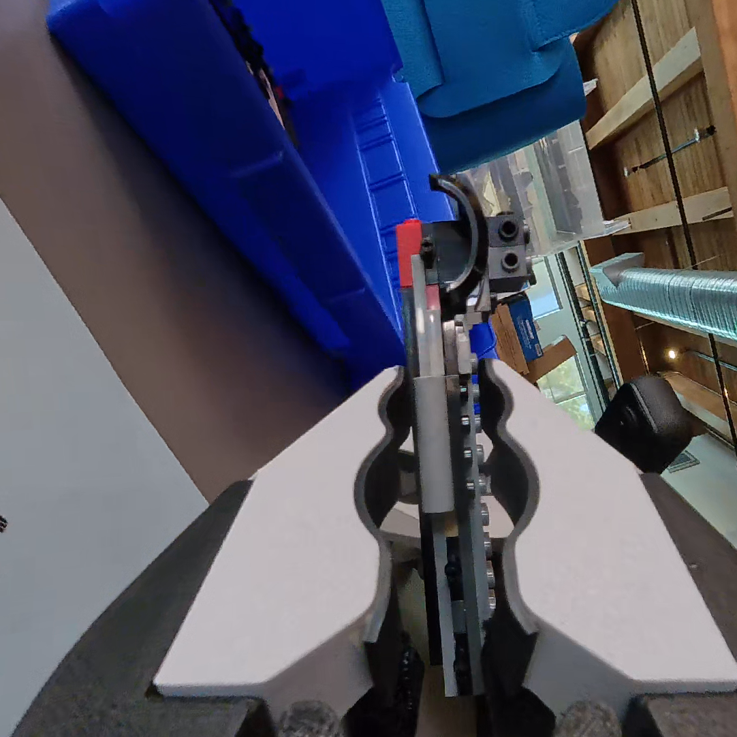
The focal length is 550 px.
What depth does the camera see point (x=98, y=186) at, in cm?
19.2 cm
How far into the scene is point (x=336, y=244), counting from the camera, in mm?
255 mm
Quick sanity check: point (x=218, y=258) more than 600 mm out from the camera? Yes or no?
no
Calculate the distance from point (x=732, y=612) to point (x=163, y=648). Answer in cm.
7.2 cm
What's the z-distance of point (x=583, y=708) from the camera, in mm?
53 mm
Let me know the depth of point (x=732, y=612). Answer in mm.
62 mm
